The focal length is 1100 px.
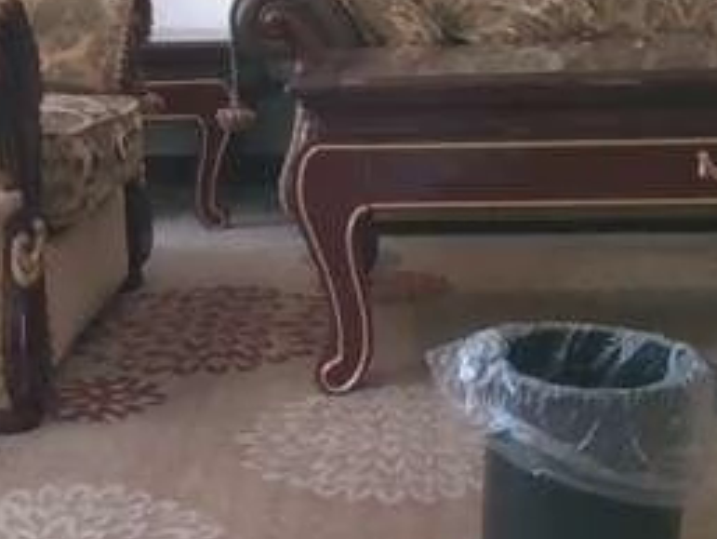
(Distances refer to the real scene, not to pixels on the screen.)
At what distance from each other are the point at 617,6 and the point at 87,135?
79.58 inches

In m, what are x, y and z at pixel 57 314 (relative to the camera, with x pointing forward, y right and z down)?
(1.830, -0.508, 0.076)

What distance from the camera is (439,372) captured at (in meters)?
1.212

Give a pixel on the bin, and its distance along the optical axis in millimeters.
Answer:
[576,464], 1116 millimeters

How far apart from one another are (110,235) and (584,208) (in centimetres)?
97.0

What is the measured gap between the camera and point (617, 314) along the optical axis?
87.36 inches

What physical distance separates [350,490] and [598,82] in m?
0.698

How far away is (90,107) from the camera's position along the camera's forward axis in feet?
6.556

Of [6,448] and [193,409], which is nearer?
[6,448]

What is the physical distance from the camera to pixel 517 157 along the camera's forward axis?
172.8cm

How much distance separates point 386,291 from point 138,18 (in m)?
0.792

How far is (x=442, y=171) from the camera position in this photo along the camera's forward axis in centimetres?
173.4

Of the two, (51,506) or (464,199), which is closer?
(51,506)

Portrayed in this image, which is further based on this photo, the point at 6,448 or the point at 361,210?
the point at 361,210

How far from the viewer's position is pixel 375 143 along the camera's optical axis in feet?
5.653

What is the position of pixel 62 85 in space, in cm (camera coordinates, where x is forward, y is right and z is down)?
(221.8, -59.5, -36.8)

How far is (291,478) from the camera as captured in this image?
4.935 feet

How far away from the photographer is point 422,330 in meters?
2.159
